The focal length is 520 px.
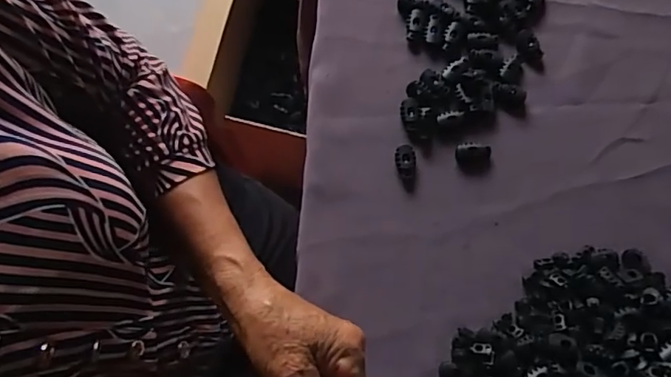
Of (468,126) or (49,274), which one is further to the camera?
(468,126)

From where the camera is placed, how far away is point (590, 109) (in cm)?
45.0

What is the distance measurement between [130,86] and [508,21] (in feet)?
1.05

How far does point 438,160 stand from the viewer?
437 mm

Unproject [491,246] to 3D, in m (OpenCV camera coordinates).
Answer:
(0.126, 0.047, 0.421)

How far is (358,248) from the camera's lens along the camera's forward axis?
41.9 cm

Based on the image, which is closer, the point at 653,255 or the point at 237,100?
the point at 653,255

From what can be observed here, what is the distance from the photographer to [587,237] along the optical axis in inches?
16.70

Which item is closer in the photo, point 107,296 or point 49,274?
point 49,274

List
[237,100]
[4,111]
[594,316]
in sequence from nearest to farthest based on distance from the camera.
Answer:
[4,111] → [594,316] → [237,100]

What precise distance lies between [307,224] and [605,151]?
261mm

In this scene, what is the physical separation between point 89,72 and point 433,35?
282mm

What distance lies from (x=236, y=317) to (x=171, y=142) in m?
0.13

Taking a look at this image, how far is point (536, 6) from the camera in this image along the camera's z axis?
466 mm

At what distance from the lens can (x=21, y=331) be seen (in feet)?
0.75

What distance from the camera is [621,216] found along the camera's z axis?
0.43 meters

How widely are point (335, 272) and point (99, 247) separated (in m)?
0.20

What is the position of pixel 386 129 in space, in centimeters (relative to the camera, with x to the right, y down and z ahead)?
(4.3, -5.0, 44.6)

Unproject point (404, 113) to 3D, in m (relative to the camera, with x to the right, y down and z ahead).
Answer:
(0.059, -0.064, 0.441)

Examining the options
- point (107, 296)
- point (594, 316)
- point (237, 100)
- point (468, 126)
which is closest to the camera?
point (107, 296)

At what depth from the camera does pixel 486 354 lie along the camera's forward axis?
0.39 meters

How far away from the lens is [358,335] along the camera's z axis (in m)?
0.32

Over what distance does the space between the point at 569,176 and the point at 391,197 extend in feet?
0.50
